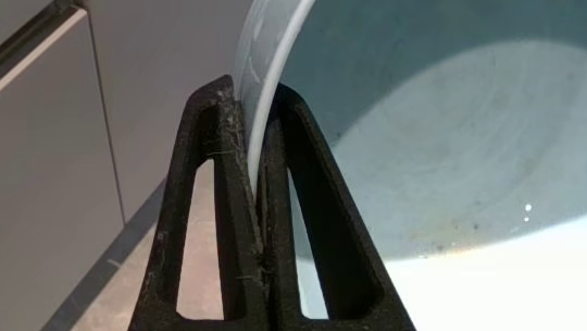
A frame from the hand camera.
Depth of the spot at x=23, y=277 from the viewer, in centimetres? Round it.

62 cm

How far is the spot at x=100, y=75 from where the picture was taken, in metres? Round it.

0.60 m

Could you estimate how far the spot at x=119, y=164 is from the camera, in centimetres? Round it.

71 cm

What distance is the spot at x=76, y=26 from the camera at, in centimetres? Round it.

54 cm

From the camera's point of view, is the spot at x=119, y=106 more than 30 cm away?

Yes

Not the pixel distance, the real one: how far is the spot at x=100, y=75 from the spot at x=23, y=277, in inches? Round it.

8 in

